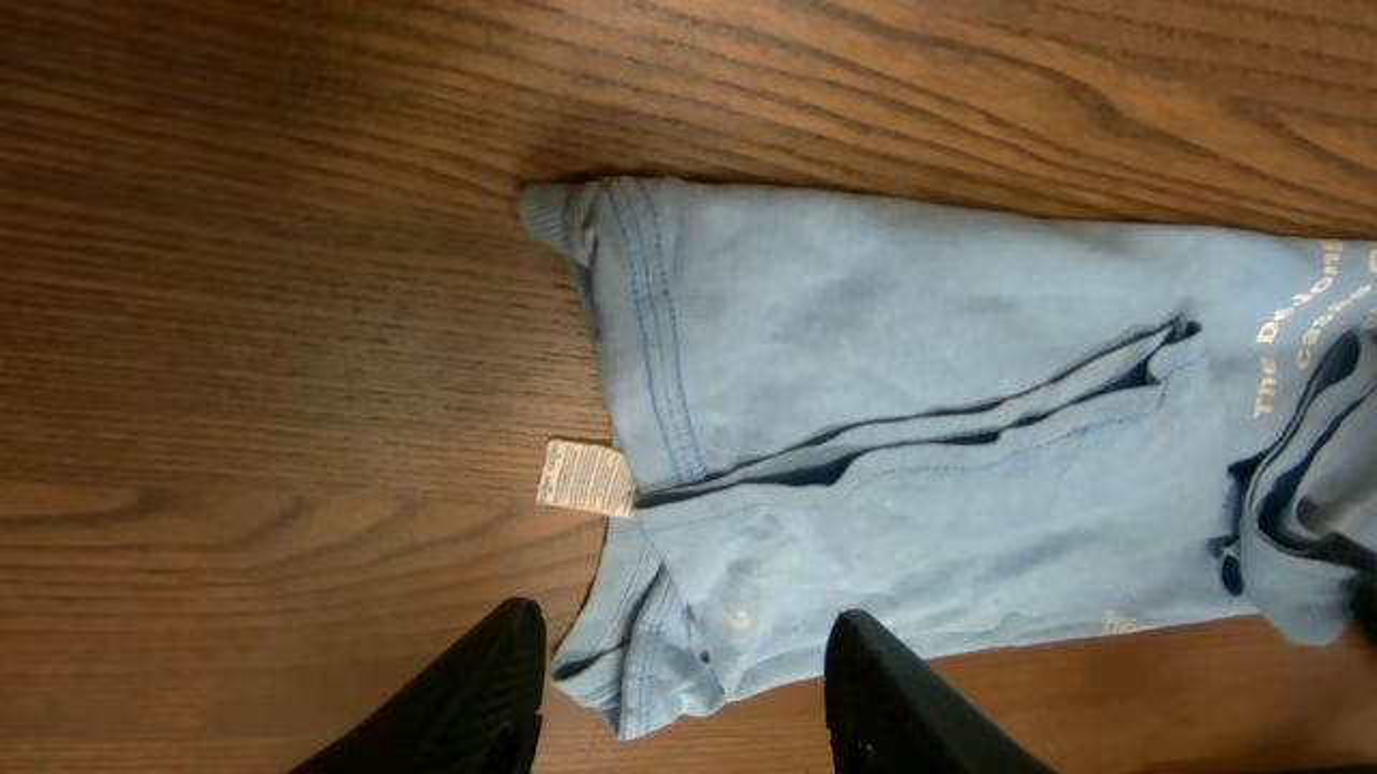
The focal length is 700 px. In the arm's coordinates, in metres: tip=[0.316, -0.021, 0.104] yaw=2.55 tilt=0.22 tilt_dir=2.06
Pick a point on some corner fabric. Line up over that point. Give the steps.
Corner fabric: at (992, 426)
Going straight down, the gripper lands at: (612, 308)
Error right in the picture ≈ 0.118 m
Error up in the picture ≈ -0.046 m
Picture right, in the arm's axes = (cos(yaw), sin(yaw)) = (cos(2.55), sin(2.55)) = (-0.830, 0.558)
Picture up, in the arm's axes = (-sin(yaw), cos(yaw)) = (-0.558, -0.830)
Move = error right × picture right + error up × picture up = 0.118 × (-0.830, 0.558) + (-0.046) × (-0.558, -0.830) = (-0.072, 0.104) m
New position = tip + move = (0.316, -0.021) + (-0.072, 0.104) = (0.244, 0.083) m
Length of the move = √((-0.072)² + 0.104²) = 0.126 m
Lined up before the move (within 0.02 m)? 0.126 ≥ 0.02, so no
